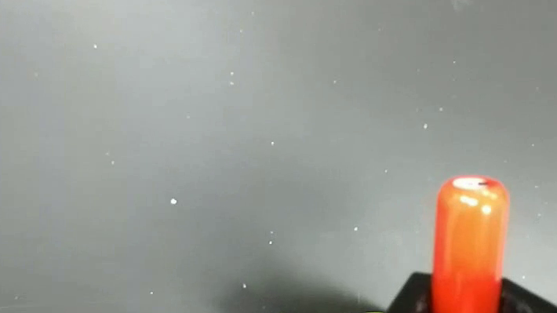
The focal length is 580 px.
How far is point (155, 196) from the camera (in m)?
0.31
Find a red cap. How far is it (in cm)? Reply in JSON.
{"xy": [473, 199], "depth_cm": 13.9}
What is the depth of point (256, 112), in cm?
31.1
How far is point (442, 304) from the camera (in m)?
0.15
